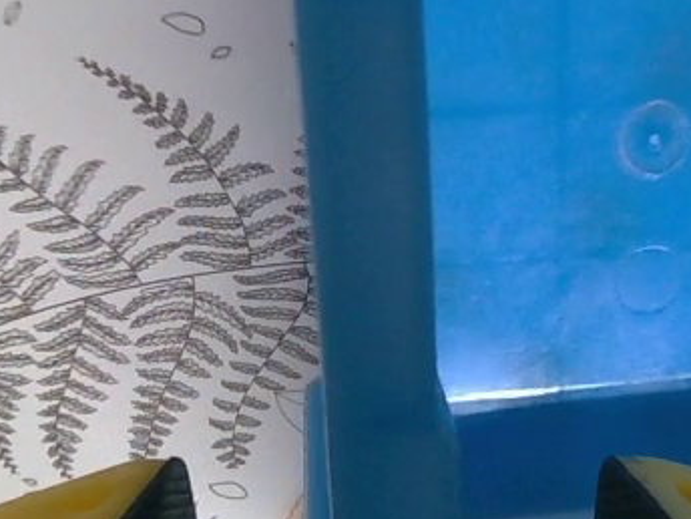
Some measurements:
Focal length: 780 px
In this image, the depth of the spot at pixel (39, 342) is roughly 180 millimetres.
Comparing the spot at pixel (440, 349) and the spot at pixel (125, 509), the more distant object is the spot at pixel (440, 349).
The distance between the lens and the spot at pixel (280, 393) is 186 millimetres.
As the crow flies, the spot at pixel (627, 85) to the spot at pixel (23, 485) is 166 millimetres.
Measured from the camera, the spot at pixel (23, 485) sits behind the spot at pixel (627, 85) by 27 millimetres.
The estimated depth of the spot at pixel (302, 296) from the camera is 179 millimetres.
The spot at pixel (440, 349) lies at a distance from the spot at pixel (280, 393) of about 39 millimetres.
